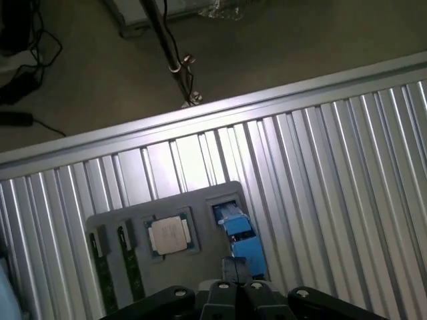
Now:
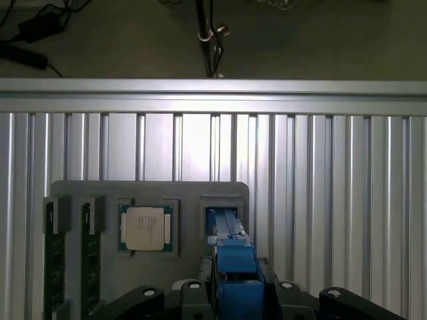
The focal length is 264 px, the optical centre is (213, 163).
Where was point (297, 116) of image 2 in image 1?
[264, 119]
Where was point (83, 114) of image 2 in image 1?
[97, 159]
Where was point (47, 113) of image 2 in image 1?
[68, 165]
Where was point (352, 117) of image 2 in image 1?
[306, 109]
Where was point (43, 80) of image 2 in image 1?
[59, 140]
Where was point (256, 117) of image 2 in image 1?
[233, 127]
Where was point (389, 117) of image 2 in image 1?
[334, 102]
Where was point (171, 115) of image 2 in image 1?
[166, 142]
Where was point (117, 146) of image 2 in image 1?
[130, 177]
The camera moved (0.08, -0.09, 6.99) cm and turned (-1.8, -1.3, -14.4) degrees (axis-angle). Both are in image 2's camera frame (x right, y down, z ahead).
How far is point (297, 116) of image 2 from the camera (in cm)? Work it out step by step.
Match in image 1: (264, 119)
Lens distortion: small
Corrected for the turn = (264, 119) rotated by (1.8, 1.3, 14.4) degrees = (281, 125)
Shift in x = 281 − 297 = -16 px
Pixels from centre = 281 − 213 = 68 px
Depth = (focal length × move right − pixels from centre × move ahead) / shift = (264 × 0.08 − 68 × 6.99) / (-16) = (21.12 − 475.32) / (-16) = -454.2 / (-16) = 28.4 cm
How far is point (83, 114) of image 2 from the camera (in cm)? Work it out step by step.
Match in image 1: (97, 159)
Lens distortion: small
Corrected for the turn = (97, 159) rotated by (1.8, 1.3, 14.4) degrees = (109, 123)
Shift in x = 109 − 83 = 26 px
Pixels from centre = 109 − 213 = -104 px
Depth = (focal length × move right − pixels from centre × move ahead) / shift = (264 × 0.08 − (-104) × 6.99) / 26 = (21.12 − (-726.96)) / 26 = 748.08 / 26 = 28.8 cm
